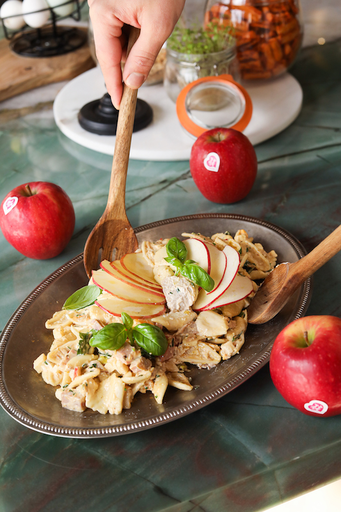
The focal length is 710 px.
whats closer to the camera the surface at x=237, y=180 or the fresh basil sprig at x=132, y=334 The fresh basil sprig at x=132, y=334, it seems.
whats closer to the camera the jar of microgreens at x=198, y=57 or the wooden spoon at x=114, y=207 The wooden spoon, it seems.
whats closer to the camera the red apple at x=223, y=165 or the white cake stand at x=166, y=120 The red apple, it seems.
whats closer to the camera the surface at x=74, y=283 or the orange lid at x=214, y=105 The surface at x=74, y=283, it seems.
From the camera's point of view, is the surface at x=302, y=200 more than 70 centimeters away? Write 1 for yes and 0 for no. 1
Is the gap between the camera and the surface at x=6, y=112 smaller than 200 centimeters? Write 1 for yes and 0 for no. 1
